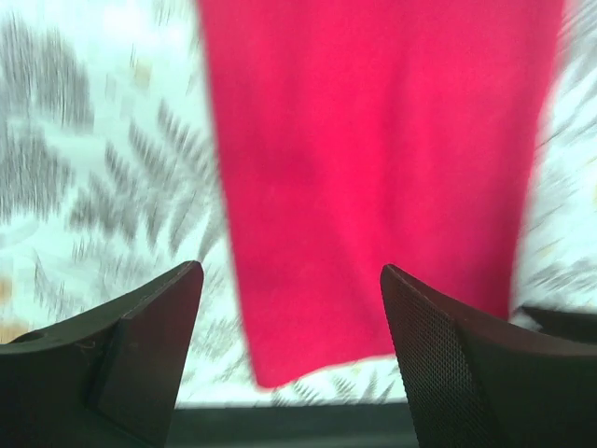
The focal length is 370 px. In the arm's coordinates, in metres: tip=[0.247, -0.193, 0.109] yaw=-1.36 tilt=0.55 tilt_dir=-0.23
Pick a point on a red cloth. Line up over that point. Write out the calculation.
Red cloth: at (376, 120)
Where the gripper would land: (253, 202)
Gap right in the picture ≈ 0.074 m
Gap up in the picture ≈ 0.050 m
Picture right, in the arm's axes = (cos(yaw), sin(yaw)) = (cos(-1.36), sin(-1.36)) = (0.209, -0.978)
Picture up, in the arm's axes = (-sin(yaw), cos(yaw)) = (0.978, 0.209)
Move = gap right × picture right + gap up × picture up = 0.074 × (0.209, -0.978) + 0.050 × (0.978, 0.209) = (0.064, -0.062) m
Target = tip + move = (0.247, -0.193) + (0.064, -0.062) = (0.311, -0.255) m
Length of the move = √(0.064² + (-0.062)²) = 0.089 m
Lined up already (within 0.02 m)? 0.089 ≥ 0.02, so no
